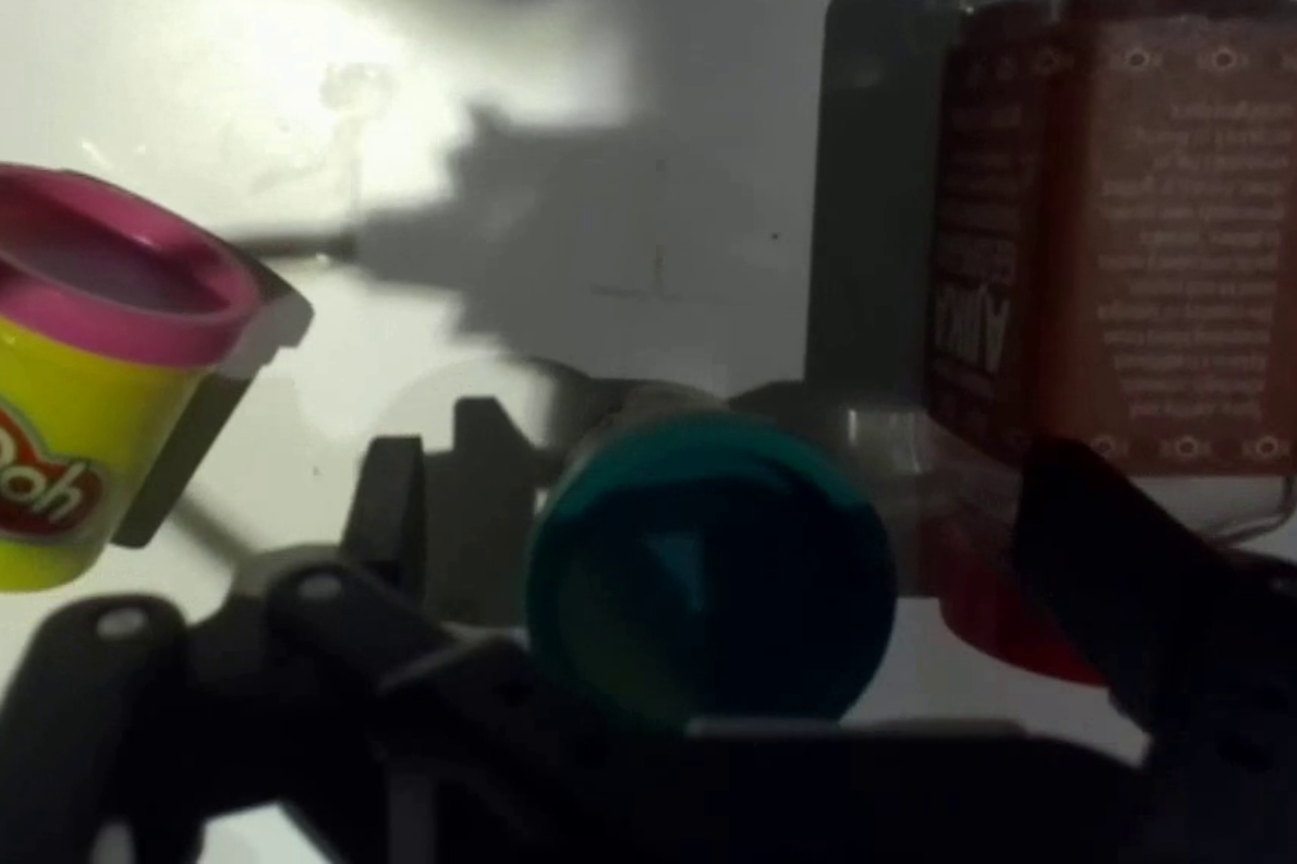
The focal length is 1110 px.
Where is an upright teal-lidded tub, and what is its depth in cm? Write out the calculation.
Pixel: (708, 559)
Edge pixels: (525, 575), (892, 554)
Size in pixels = √((892 - 525)² + (575 - 554)²) = 368 px
Real size ≈ 5.1 cm
Depth = focal length · real size / size in pixels = 1110 · 5.1 / 368 = 15.4 cm
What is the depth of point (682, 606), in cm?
15.7
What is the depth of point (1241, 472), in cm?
15.8
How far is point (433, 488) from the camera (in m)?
0.208
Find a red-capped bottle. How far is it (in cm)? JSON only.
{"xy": [1148, 257], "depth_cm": 15.4}
